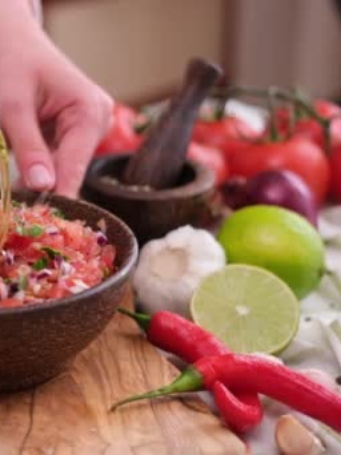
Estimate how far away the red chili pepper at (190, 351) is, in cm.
64.3
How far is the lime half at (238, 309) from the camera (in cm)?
67.4
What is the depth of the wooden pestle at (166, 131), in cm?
79.6
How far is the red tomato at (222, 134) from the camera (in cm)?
92.2
